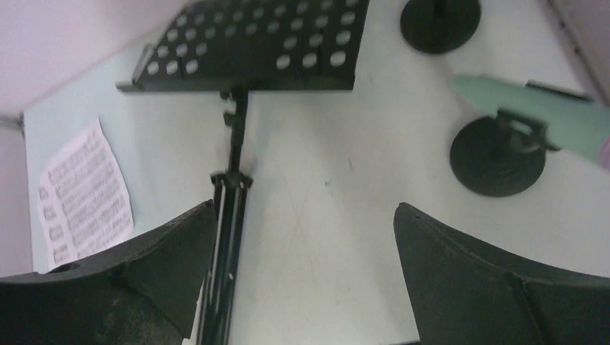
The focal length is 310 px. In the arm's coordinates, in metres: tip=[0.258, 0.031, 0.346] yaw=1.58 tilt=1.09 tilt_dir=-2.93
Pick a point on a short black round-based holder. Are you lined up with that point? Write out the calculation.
Short black round-based holder: pixel (439, 21)
Where the gripper would land if lowered straight down: (387, 217)
Error right in the picture: about 0.090 m
Error up in the picture: about 0.285 m
Picture right, in the arm's axes = (cos(yaw), sin(yaw)) = (cos(1.58), sin(1.58)) = (-0.009, 1.000)
Picture up, in the arm's axes = (-sin(yaw), cos(yaw)) = (-1.000, -0.009)
Move = error right * picture right + error up * picture up = 0.090 * (-0.009, 1.000) + 0.285 * (-1.000, -0.009) = (-0.286, 0.087) m
Target = tip + move = (0.258, 0.031) + (-0.286, 0.087) = (-0.028, 0.118) m
Length of the move = sqrt((-0.286)^2 + 0.087^2) = 0.299 m
Lined up (within 0.02 m)? 0.299 >= 0.02, so no
